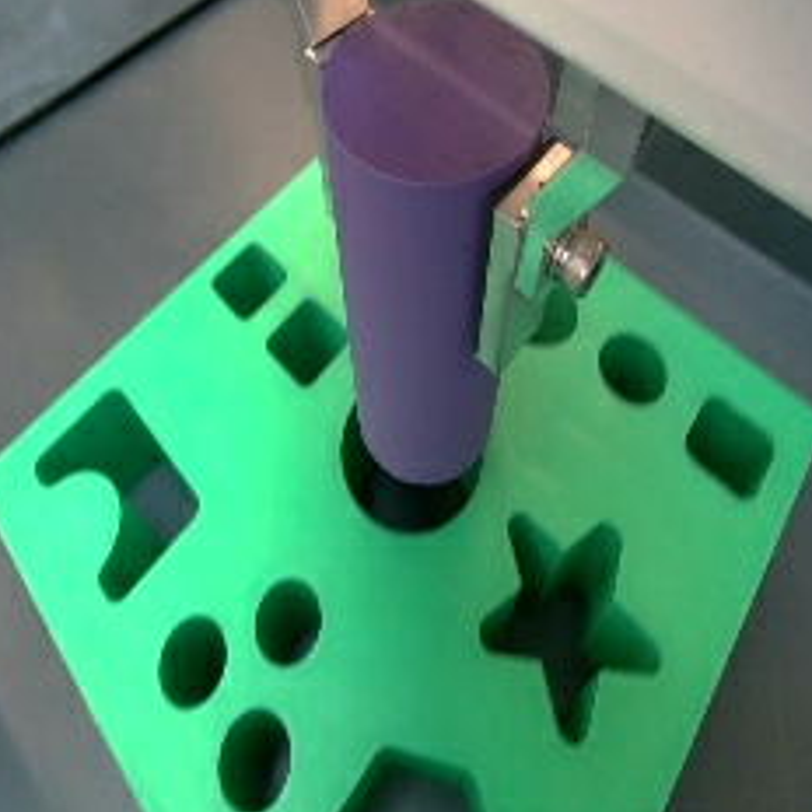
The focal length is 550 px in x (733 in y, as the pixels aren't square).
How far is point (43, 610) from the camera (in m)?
0.182
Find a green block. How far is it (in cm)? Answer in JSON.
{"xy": [558, 649], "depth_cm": 21.7}
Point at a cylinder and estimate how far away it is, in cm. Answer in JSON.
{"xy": [435, 106], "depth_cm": 11.5}
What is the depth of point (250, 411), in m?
0.213
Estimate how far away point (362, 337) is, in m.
0.146
